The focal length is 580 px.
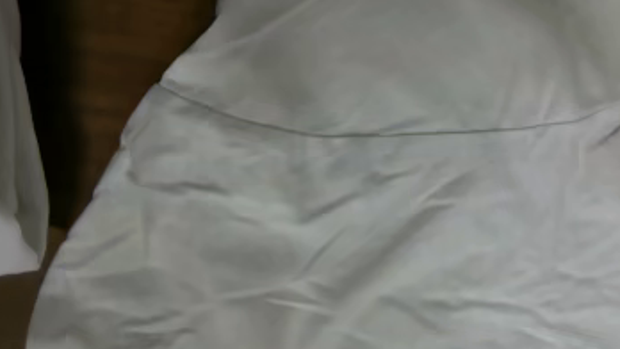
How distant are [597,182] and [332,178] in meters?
0.117

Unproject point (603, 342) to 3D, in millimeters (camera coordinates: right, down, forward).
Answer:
(134, 77, 247)

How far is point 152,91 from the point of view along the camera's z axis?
0.778 ft

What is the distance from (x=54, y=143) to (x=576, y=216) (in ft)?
0.715

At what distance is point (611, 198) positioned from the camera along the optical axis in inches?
9.51

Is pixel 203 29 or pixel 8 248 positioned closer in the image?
pixel 8 248

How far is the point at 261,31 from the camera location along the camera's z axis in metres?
0.237

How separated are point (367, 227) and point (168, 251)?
0.082 metres

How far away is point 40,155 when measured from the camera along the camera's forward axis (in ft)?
0.789

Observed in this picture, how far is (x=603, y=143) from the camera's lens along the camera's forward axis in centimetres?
24.0

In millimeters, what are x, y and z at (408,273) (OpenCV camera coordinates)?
(43, 42, 244)

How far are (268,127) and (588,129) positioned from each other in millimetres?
137

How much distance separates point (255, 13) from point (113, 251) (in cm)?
11.1

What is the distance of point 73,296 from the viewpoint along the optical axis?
0.244 meters

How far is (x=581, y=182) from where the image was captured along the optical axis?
0.241 metres

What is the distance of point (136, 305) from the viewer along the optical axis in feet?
0.800

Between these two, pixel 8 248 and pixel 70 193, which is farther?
pixel 70 193

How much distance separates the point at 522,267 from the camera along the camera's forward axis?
0.244 meters

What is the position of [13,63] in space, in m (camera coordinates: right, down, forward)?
(-0.096, -0.036, 0.204)

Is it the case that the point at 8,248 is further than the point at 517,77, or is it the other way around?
the point at 517,77

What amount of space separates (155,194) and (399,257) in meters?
0.103
